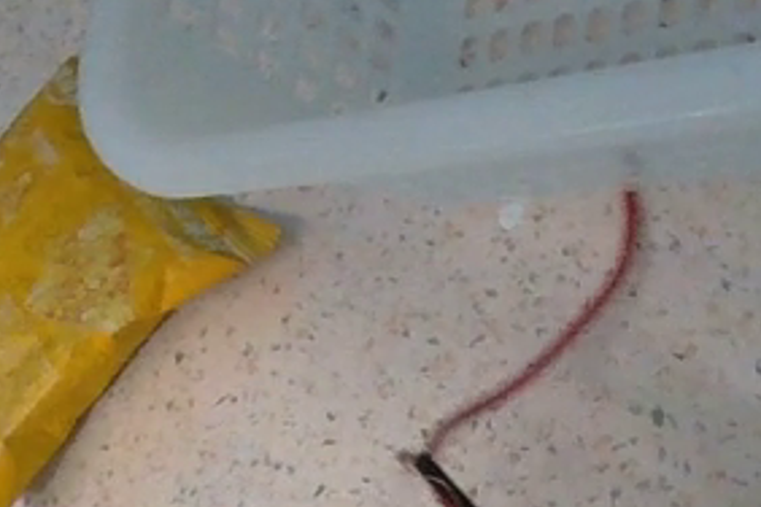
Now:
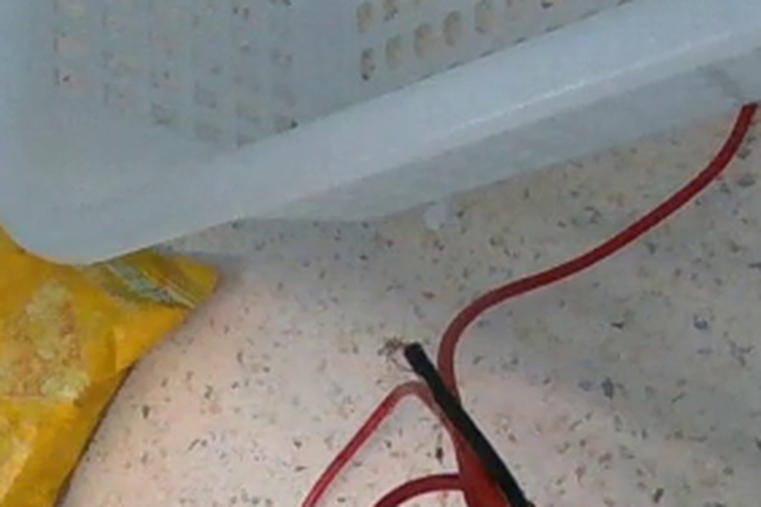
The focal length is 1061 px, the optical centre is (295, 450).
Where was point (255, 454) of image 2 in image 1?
[284, 419]
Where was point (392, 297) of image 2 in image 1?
[453, 288]
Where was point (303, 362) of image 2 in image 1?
[350, 337]
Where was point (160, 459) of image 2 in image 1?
[186, 408]
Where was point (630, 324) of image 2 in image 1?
[690, 358]
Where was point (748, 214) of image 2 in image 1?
out of view
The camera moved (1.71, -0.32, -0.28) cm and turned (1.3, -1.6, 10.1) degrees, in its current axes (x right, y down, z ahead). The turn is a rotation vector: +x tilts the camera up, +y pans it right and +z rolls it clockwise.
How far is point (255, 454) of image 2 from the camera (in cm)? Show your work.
In image 1: (284, 419)
Lens distortion: small
With the camera's turn undone = (284, 419) rotated by (-1.3, 1.6, -10.1) degrees = (310, 443)
Disparity in x = 310 - 255 = 55 px
Pixels from centre = 310 - 295 = 15 px
Depth = (focal length * move right - pixels from centre * move ahead) / disparity = (1061 * 1.71 - 15 * (-0.28)) / 55 = (1814.31 - (-4.2)) / 55 = 1818.51 / 55 = 33.1 cm
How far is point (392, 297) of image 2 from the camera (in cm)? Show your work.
In image 1: (453, 288)
Lens distortion: small
With the camera's turn undone = (453, 288) rotated by (-1.3, 1.6, -10.1) degrees = (454, 284)
Disparity in x = 454 - 392 = 62 px
Pixels from centre = 454 - 295 = 159 px
Depth = (focal length * move right - pixels from centre * move ahead) / disparity = (1061 * 1.71 - 159 * (-0.28)) / 62 = (1814.31 - (-44.52)) / 62 = 1858.83 / 62 = 30.0 cm
